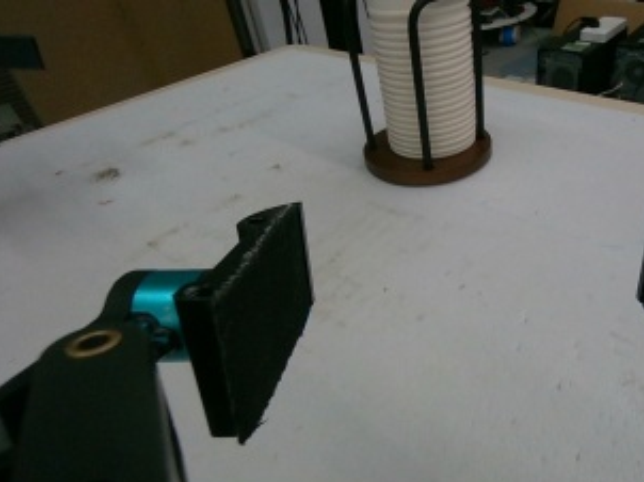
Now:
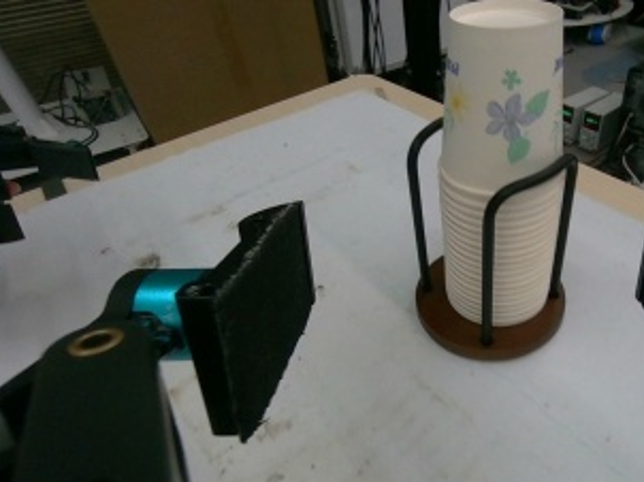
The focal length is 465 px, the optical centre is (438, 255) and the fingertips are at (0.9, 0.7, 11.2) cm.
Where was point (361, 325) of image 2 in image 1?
[318, 181]
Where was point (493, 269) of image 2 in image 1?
[424, 94]
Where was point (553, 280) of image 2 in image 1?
[478, 121]
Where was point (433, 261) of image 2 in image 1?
[378, 132]
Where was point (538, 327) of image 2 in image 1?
[471, 157]
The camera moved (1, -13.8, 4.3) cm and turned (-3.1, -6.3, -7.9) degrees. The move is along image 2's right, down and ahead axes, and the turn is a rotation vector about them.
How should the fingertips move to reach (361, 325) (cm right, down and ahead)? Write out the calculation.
Match in image 1: (318, 181)
Lens distortion: small
Corrected for the turn = (318, 181) rotated by (3.1, 6.3, 7.9) degrees = (383, 145)
Disparity in y = 145 - 325 = -180 px
Pixels from centre = 145 - 255 = -110 px
Depth = (focal length × move down - pixels from centre × move ahead) / disparity = (465 × (-13.8) - (-110) × 4.3) / (-180) = (-6417 - (-473)) / (-180) = -5944 / (-180) = 33.0 cm
Right of the camera = (x - centre x) × depth / focal length = (361 - 438) × 33.0 / 465 = -5.5 cm
Down from the camera = (y - centre y) × depth / focal length = (325 - 255) × 33.0 / 465 = 5.0 cm
From the fingertips = (right, down, depth) - fingertips = (-5.5, 5.0, 33.0) - (0.9, 0.7, 11.2) = (-6.4, 4.3, 21.8) cm
If I closed now, would that point be between the fingertips? no
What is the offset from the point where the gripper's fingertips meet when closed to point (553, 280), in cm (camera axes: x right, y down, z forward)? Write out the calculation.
Match in image 1: (478, 121)
Lens distortion: small
Corrected for the turn = (478, 121) rotated by (3.1, 6.3, 7.9) degrees = (552, 101)
Disparity in y = 101 - 280 = -179 px
Pixels from centre = 101 - 255 = -154 px
Depth = (focal length × move down - pixels from centre × move ahead) / disparity = (465 × (-13.8) - (-154) × 4.3) / (-179) = (-6417 - (-662.2)) / (-179) = -5754.8 / (-179) = 32.1 cm
Right of the camera = (x - centre x) × depth / focal length = (553 - 438) × 32.1 / 465 = 7.9 cm
Down from the camera = (y - centre y) × depth / focal length = (280 - 255) × 32.1 / 465 = 1.7 cm
From the fingertips = (right, down, depth) - fingertips = (7.9, 1.7, 32.1) - (0.9, 0.7, 11.2) = (7.0, 1.0, 20.9) cm
If I closed now, would that point be between the fingertips? no
